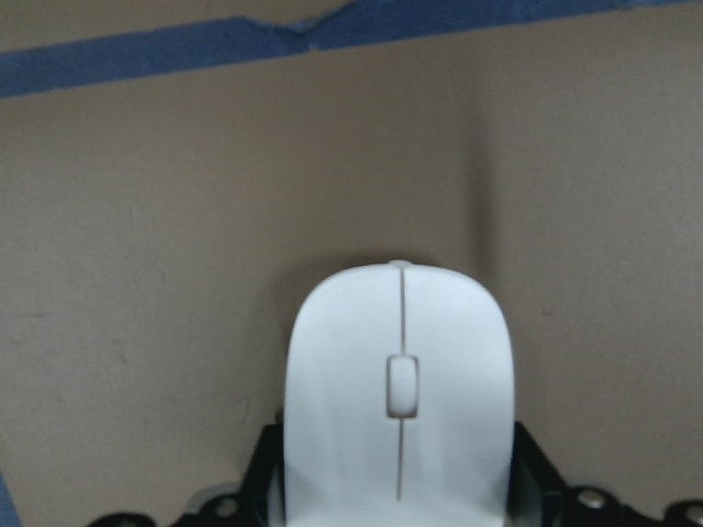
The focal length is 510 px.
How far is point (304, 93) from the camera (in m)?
0.126
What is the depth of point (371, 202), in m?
0.134
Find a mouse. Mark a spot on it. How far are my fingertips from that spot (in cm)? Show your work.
Where the fingertips would meet: at (391, 447), depth ≈ 16.0 cm
Mouse: at (399, 411), depth ≈ 12.7 cm
Ahead = object depth − fingertip depth = 12.7 − 16.0 = -3.3 cm
Right of the fingertips ≈ 0.0 cm
Down from the fingertips ≈ -2.1 cm
Distance = √(ahead² + right² + down²) = √((-3.3)² + 0.0² + (-2.1)²) = 3.9 cm
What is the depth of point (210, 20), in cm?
12.0
